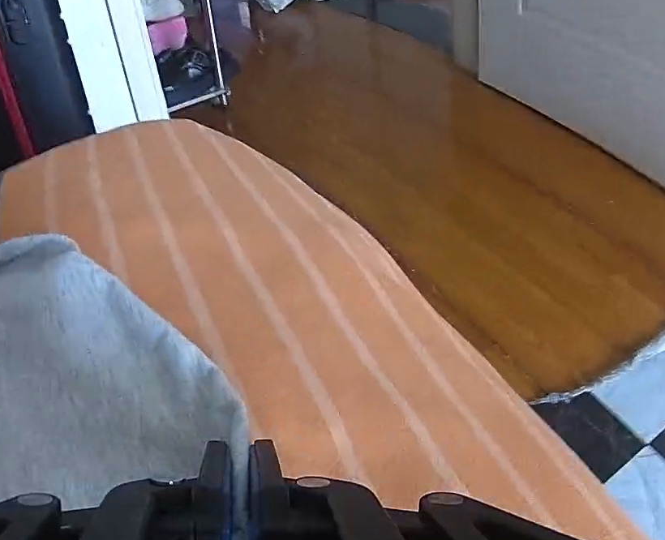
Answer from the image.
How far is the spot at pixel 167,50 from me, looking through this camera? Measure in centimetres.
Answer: ~143.6 centimetres
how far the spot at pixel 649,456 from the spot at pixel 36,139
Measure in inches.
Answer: ~37.5 inches
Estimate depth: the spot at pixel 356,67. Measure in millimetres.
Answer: ~1565 millimetres
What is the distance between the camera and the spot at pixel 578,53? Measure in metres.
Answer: ~1.121 metres
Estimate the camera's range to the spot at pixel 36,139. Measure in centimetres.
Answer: ~83.4 centimetres
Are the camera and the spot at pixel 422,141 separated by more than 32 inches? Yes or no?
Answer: yes
